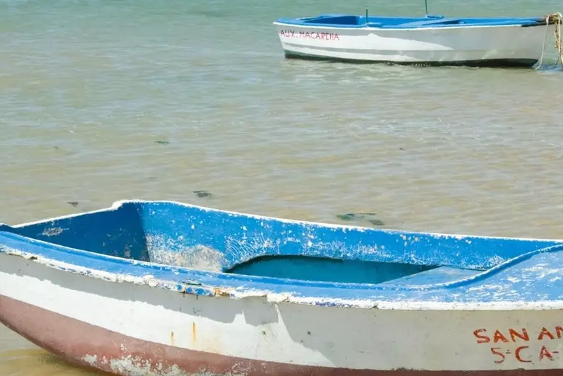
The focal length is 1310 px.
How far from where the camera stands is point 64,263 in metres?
7.67

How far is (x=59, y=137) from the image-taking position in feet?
51.5

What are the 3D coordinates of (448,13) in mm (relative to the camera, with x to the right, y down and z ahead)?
(4037, -4211, 31401)

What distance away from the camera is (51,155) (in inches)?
576

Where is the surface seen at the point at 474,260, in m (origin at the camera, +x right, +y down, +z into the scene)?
(1.15, 0.43, 7.78)

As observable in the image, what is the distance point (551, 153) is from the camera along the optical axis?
46.4 feet

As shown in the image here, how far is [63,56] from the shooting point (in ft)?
77.7

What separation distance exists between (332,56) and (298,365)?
14.9 meters

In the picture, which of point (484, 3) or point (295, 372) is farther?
point (484, 3)

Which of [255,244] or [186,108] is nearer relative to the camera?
[255,244]

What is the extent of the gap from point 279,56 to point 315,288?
16.4m

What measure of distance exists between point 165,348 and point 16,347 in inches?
62.5

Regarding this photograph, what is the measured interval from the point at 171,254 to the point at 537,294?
3.05 m

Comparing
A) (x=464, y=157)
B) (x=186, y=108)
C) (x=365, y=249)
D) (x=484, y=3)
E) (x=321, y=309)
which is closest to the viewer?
(x=321, y=309)

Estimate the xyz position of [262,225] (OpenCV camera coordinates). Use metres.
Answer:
(-0.12, 0.24, 8.52)

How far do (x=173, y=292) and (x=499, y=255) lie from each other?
191 centimetres

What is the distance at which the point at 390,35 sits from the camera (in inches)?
829

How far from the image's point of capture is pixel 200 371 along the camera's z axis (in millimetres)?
7560

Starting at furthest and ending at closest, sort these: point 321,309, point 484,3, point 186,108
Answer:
point 484,3 → point 186,108 → point 321,309

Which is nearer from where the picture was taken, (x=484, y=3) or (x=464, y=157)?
(x=464, y=157)

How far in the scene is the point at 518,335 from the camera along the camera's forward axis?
662 cm

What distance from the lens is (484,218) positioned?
1146cm

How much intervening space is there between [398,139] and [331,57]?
6.73 metres
